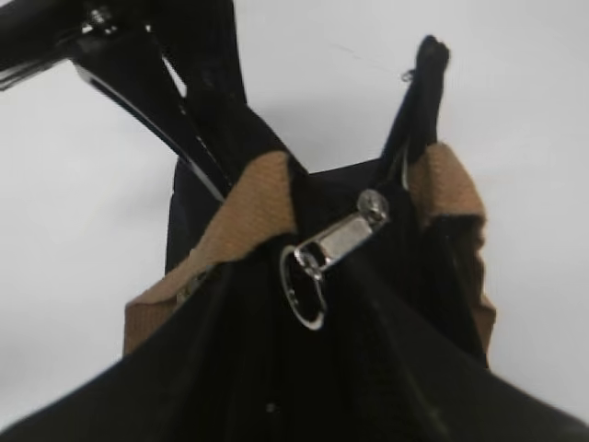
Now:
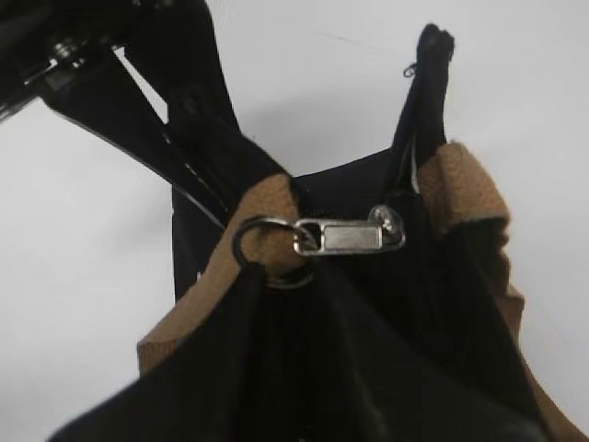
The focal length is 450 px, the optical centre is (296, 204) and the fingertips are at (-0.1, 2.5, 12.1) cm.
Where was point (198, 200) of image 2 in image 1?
[204, 172]
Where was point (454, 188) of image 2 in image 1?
[437, 183]
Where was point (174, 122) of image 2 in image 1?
[191, 96]
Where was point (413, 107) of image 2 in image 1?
[409, 109]
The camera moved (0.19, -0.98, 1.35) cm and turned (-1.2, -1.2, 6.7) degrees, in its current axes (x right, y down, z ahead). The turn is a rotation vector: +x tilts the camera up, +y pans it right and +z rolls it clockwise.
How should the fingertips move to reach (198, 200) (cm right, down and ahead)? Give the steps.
In image 1: (204, 172)
Lens distortion: small
Corrected for the turn = (204, 172) rotated by (1.2, 1.2, -6.7) degrees = (210, 173)
Disparity in y = 173 − 200 = -27 px
Pixels from centre = 173 − 204 = -31 px
Depth = (focal length × move down − pixels from centre × move ahead) / disparity = (450 × (-0.98) − (-31) × 1.35) / (-27) = (-441 − (-41.85)) / (-27) = -399.15 / (-27) = 14.8 cm
Right of the camera = (x − centre x) × depth / focal length = (198 − 296) × 14.8 / 450 = -3.2 cm
Down from the camera = (y − centre y) × depth / focal length = (200 − 204) × 14.8 / 450 = -0.1 cm
From the fingertips = (right, down, depth) − fingertips = (-3.2, -0.1, 14.8) − (-0.1, 2.5, 12.1) = (-3.1, -2.6, 2.7) cm
If I closed now, would that point be between the fingertips? no
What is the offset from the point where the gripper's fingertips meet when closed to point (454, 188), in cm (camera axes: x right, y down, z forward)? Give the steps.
In image 1: (437, 183)
Lens distortion: small
Corrected for the turn = (437, 183) rotated by (1.2, 1.2, -6.7) degrees = (444, 156)
Disparity in y = 156 − 188 = -32 px
Pixels from centre = 156 − 204 = -48 px
Depth = (focal length × move down − pixels from centre × move ahead) / disparity = (450 × (-0.98) − (-48) × 1.35) / (-32) = (-441 − (-64.8)) / (-32) = -376.2 / (-32) = 11.8 cm
Right of the camera = (x − centre x) × depth / focal length = (454 − 296) × 11.8 / 450 = 4.1 cm
Down from the camera = (y − centre y) × depth / focal length = (188 − 204) × 11.8 / 450 = -0.4 cm
From the fingertips = (right, down, depth) − fingertips = (4.1, -0.4, 11.8) − (-0.1, 2.5, 12.1) = (4.2, -2.9, -0.3) cm
If I closed now, would that point be between the fingertips? no
